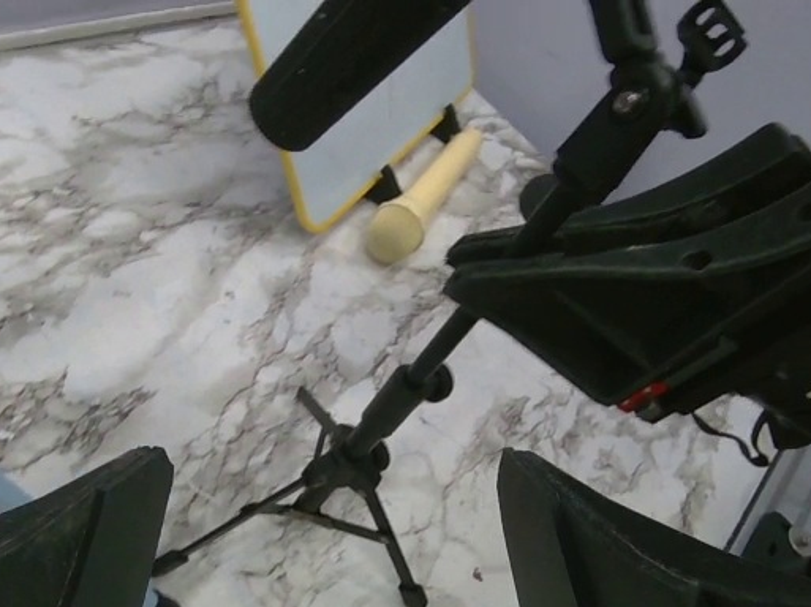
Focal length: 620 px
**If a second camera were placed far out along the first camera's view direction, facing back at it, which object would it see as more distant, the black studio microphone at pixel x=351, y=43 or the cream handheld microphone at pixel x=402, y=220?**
the black studio microphone

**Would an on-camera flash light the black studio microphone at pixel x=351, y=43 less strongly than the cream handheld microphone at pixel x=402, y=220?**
no

